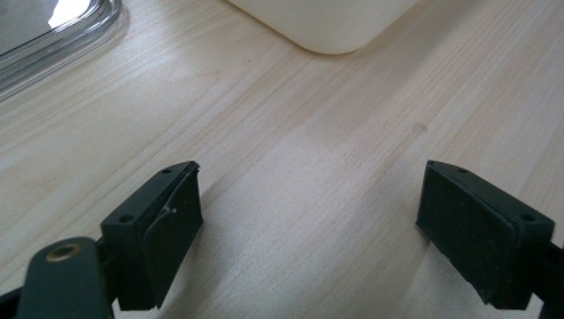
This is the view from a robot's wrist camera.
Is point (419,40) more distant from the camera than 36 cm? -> No
